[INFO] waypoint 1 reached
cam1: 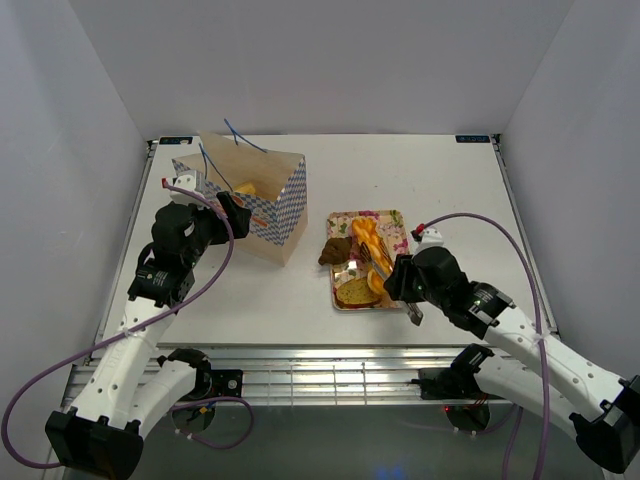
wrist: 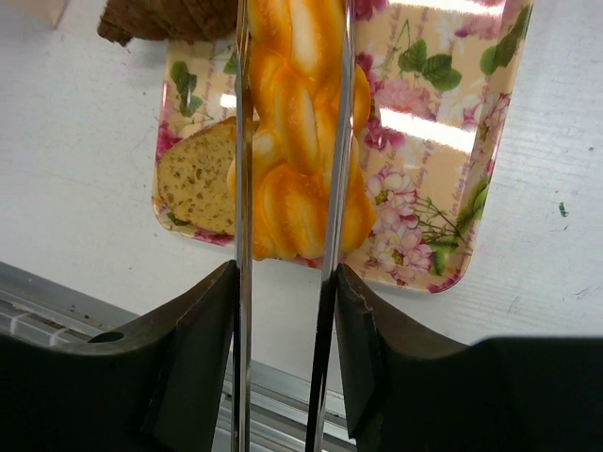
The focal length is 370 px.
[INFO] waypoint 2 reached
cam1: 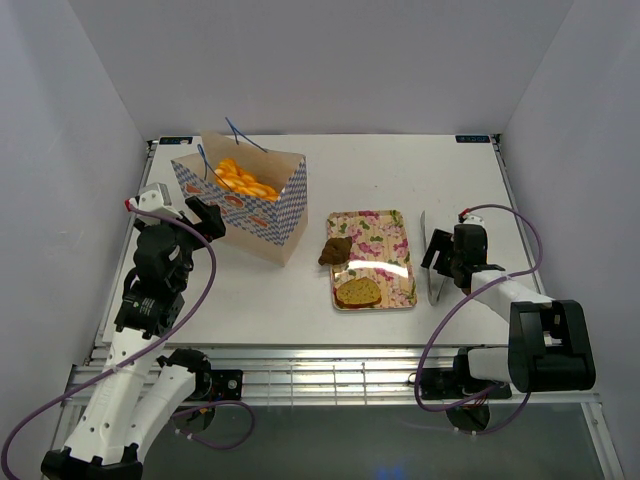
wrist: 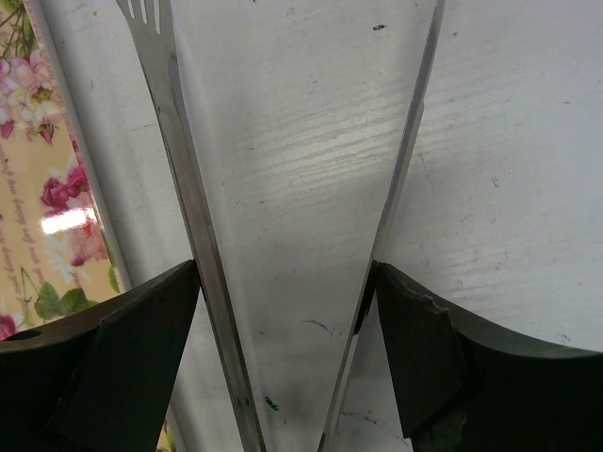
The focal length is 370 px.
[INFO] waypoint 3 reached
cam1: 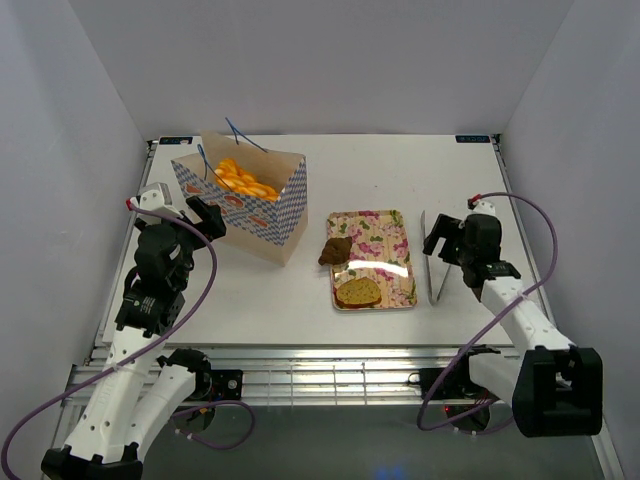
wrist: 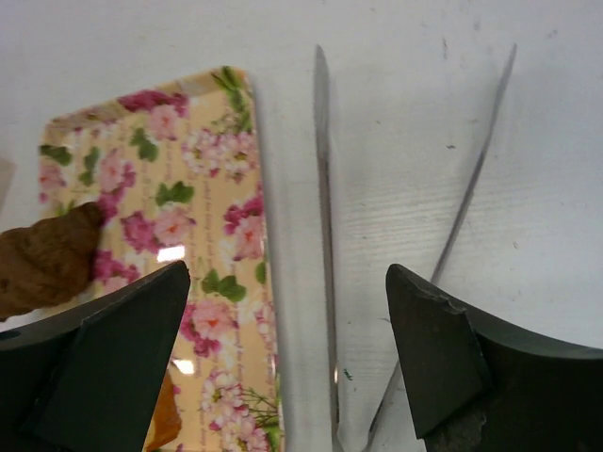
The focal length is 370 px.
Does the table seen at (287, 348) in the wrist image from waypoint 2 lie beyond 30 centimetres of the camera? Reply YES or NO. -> NO
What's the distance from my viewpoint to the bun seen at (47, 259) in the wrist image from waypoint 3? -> The depth is 27.8 centimetres.
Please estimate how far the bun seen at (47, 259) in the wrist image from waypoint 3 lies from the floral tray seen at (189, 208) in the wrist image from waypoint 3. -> approx 11.3 centimetres
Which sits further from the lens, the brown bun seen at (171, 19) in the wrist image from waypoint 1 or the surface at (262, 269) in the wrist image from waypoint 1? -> The surface at (262, 269) in the wrist image from waypoint 1 is farther.
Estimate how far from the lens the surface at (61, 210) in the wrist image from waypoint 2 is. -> Around 17.3 centimetres.
